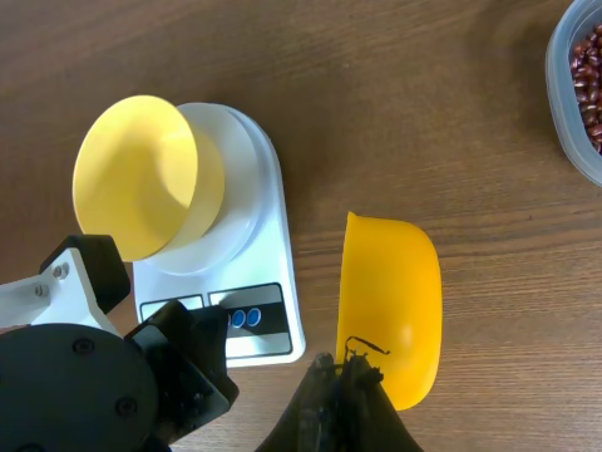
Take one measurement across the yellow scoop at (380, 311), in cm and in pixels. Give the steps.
True size: about 3.1 cm
Edge pixels: (339, 309), (441, 315)
Size in the image = sqrt((441 - 339)^2 + (315 - 309)^2) = 102 px
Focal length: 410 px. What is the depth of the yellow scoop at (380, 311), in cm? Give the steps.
Distance = focal length * true size / size in the image = 410 * 3.1 / 102 = 12.5 cm
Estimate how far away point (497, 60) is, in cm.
29.2
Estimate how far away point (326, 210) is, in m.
0.326
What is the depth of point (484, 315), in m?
0.278
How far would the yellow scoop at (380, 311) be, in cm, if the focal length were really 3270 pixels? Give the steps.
Distance = focal length * true size / size in the image = 3270 * 3.1 / 102 = 99.4 cm
